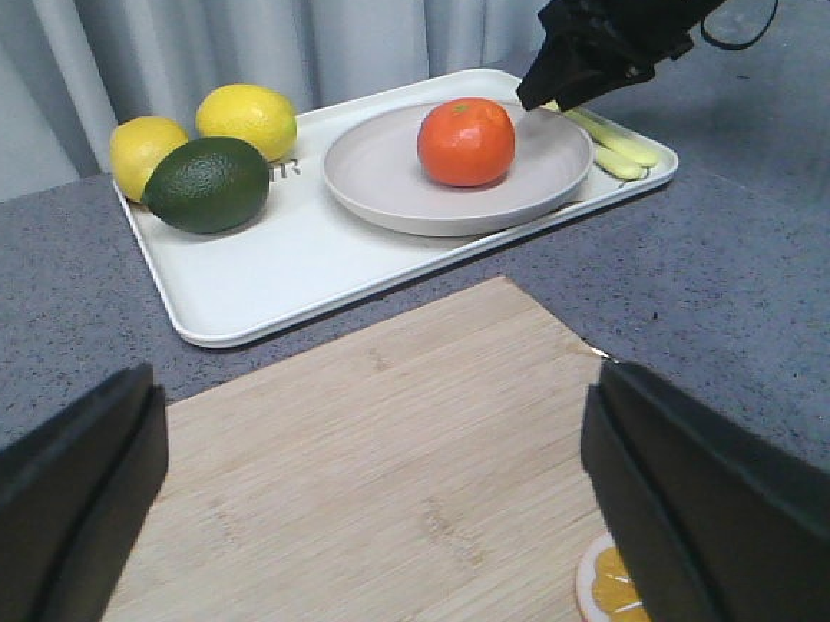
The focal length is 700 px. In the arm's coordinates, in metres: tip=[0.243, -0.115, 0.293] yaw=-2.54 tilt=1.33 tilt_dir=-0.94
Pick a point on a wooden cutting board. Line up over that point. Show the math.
Wooden cutting board: pixel (384, 437)
Going straight down, the gripper lands: below the picture
Error right in the picture ~ -0.001 m
Error up in the picture ~ 0.141 m
Picture right, in the arm's axes = (cos(yaw), sin(yaw)) = (cos(-2.54), sin(-2.54)) = (-0.824, -0.566)
Picture up, in the arm's axes = (-sin(yaw), cos(yaw)) = (0.566, -0.824)
Move = error right * picture right + error up * picture up = -0.001 * (-0.824, -0.566) + 0.141 * (0.566, -0.824) = (0.081, -0.116) m
Goal = tip + move = (0.243, -0.115) + (0.081, -0.116) = (0.324, -0.231) m
Length of the move = sqrt(0.081**2 + (-0.116)**2) = 0.141 m
Lined up to begin with (within 0.02 m)? 0.141 >= 0.02, so no
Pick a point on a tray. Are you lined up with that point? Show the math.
Tray: pixel (255, 262)
Going straight down, the gripper lands: below the picture
Error right in the picture ~ -0.086 m
Error up in the picture ~ 0.309 m
Picture right, in the arm's axes = (cos(yaw), sin(yaw)) = (cos(-2.54), sin(-2.54)) = (-0.824, -0.566)
Picture up, in the arm's axes = (-sin(yaw), cos(yaw)) = (0.566, -0.824)
Move = error right * picture right + error up * picture up = -0.086 * (-0.824, -0.566) + 0.309 * (0.566, -0.824) = (0.246, -0.206) m
Goal = tip + move = (0.243, -0.115) + (0.246, -0.206) = (0.489, -0.321) m
Length of the move = sqrt(0.246**2 + (-0.206)**2) = 0.321 m
Lined up (within 0.02 m)? 0.321 >= 0.02, so no
